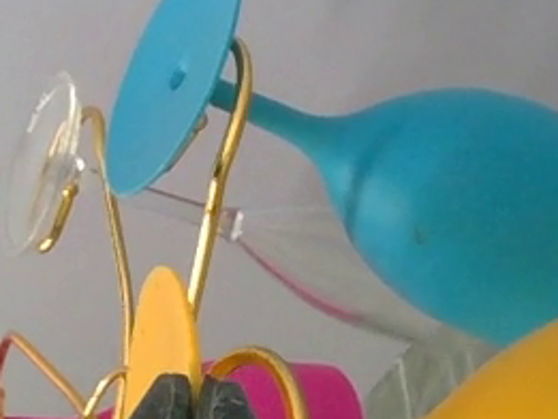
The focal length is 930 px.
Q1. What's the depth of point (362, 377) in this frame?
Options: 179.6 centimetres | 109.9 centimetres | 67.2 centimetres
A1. 67.2 centimetres

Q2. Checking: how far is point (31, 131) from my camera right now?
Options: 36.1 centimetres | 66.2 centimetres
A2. 36.1 centimetres

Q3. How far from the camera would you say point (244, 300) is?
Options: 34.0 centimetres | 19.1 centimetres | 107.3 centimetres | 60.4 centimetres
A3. 60.4 centimetres

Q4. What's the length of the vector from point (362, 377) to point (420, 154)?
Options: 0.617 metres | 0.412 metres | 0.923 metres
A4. 0.412 metres

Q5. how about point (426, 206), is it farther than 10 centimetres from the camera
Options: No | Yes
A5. Yes

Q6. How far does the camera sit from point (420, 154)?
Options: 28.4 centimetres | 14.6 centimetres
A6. 28.4 centimetres

